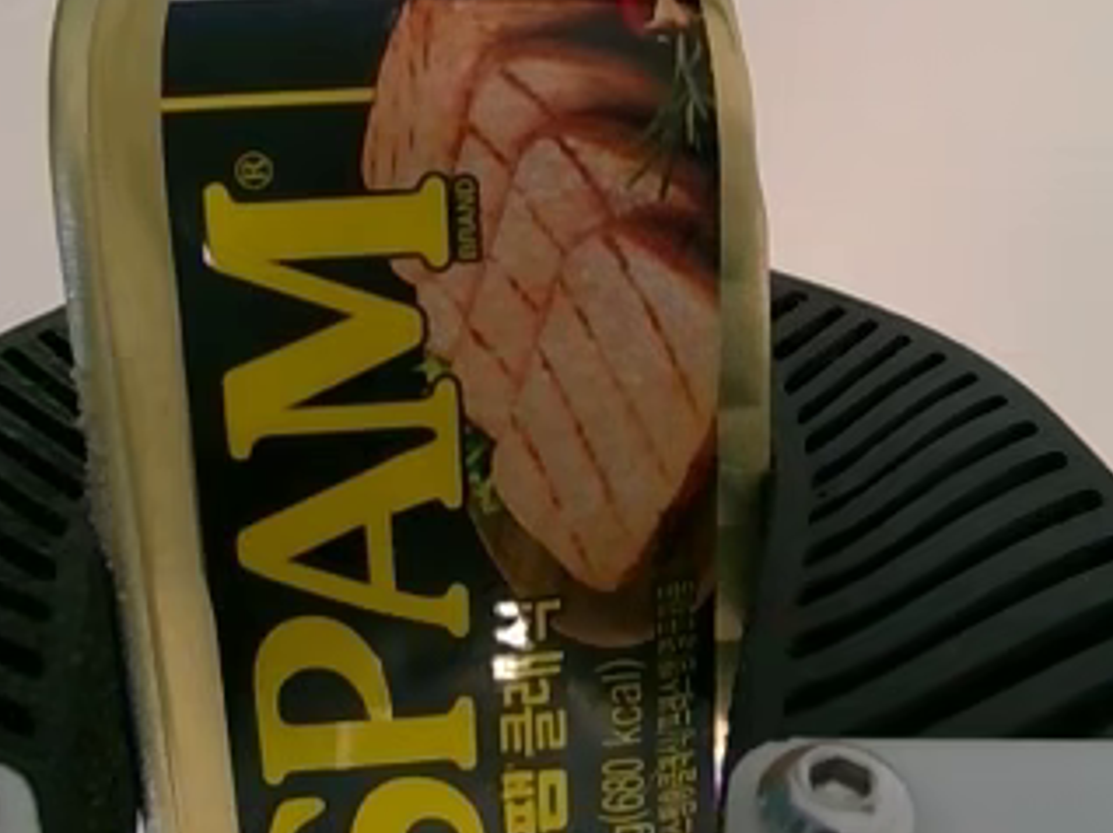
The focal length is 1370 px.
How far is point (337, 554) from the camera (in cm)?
9.7
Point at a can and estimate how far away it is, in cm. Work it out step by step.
Location: (414, 274)
Edges: (99, 520), (769, 437)
Size in the image = √((769 - 99)² + (520 - 437)²) = 675 px
True size ≈ 4.8 cm
Depth = focal length × true size / size in the image = 1370 × 4.8 / 675 = 9.7 cm
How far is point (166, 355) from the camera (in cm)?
9.4
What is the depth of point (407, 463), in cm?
9.7
